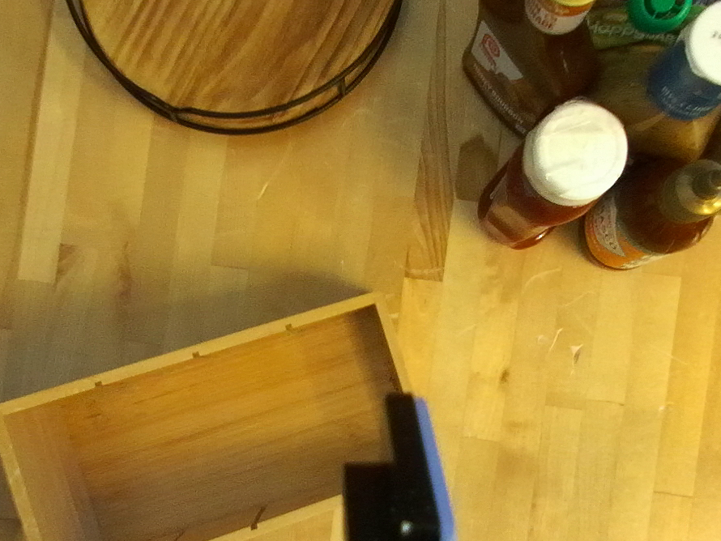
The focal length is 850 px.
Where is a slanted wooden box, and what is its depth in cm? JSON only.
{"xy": [171, 454], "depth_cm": 61.4}
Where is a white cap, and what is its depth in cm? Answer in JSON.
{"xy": [576, 142], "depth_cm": 46.5}
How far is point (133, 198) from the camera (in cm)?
62.4
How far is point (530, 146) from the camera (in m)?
0.471
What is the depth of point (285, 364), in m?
0.610
